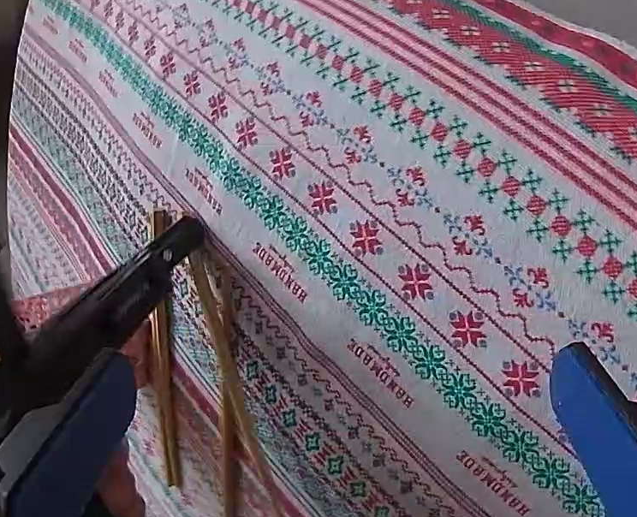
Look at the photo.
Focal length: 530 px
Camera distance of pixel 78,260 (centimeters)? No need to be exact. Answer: Maybe 45 cm.
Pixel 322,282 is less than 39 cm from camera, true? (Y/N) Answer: Y
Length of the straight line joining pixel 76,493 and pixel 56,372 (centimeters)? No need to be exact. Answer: They're about 13 cm apart.
